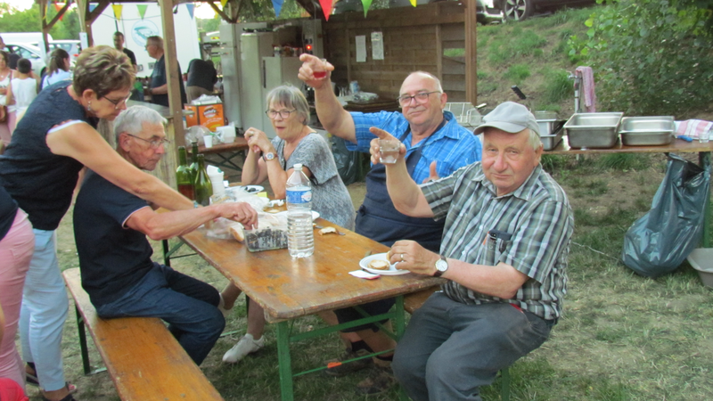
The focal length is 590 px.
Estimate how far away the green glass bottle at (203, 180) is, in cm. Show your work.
Endpoints: (200, 154), (204, 206)
True size ~ 30.3 cm
Size in pixels = sqrt((204 - 200)**2 + (206 - 154)**2) = 52 px
Depth = focal length * true size / size in pixels = 590 * 30.3 / 52 = 343.8 cm
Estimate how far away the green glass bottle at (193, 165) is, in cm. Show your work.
Endpoints: (194, 141), (193, 183)
True size ~ 24.4 cm
Size in pixels = sqrt((194 - 193)**2 + (183 - 141)**2) = 42 px
Depth = focal length * true size / size in pixels = 590 * 24.4 / 42 = 342.8 cm
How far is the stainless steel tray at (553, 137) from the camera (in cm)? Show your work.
Endpoints: (541, 142), (563, 131)
True size ~ 19.1 cm
Size in pixels = sqrt((563 - 541)**2 + (142 - 131)**2) = 25 px
Depth = focal length * true size / size in pixels = 590 * 19.1 / 25 = 450.8 cm
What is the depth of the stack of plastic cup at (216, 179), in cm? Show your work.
Endpoints: (211, 164), (218, 195)
True size ~ 17.0 cm
Size in pixels = sqrt((218 - 211)**2 + (195 - 164)**2) = 32 px
Depth = focal length * true size / size in pixels = 590 * 17.0 / 32 = 313.4 cm
